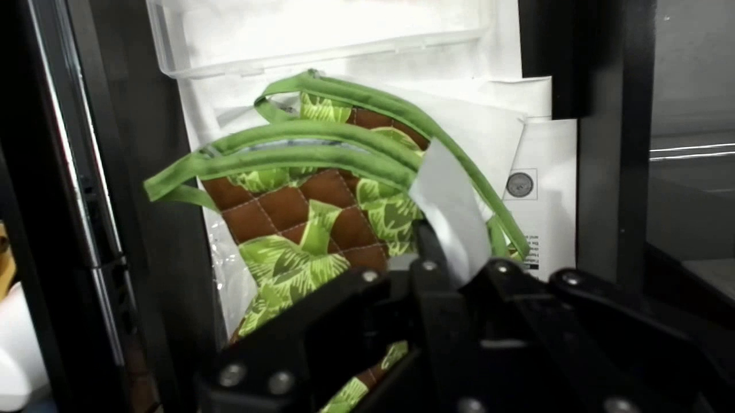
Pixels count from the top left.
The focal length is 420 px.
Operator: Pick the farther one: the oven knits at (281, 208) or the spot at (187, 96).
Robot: the spot at (187, 96)
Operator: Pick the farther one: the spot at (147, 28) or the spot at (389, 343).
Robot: the spot at (147, 28)
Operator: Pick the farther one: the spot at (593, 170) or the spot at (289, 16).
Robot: the spot at (289, 16)
